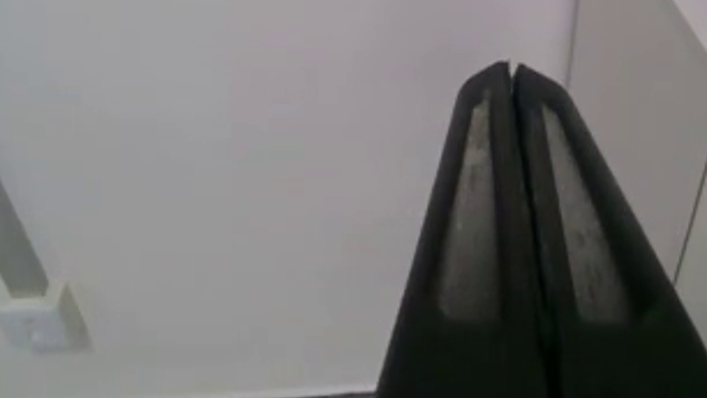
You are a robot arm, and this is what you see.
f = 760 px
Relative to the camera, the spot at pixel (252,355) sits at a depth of 0.938 m.
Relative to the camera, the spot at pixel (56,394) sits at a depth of 0.986 m.
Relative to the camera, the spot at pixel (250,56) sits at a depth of 0.667 m.
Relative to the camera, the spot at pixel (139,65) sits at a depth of 0.675 m.
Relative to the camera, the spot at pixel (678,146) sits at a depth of 0.411 m.
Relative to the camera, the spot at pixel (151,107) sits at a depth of 0.704 m.
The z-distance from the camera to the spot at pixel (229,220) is 0.793 m.
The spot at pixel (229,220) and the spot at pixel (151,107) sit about 0.149 m from each other.
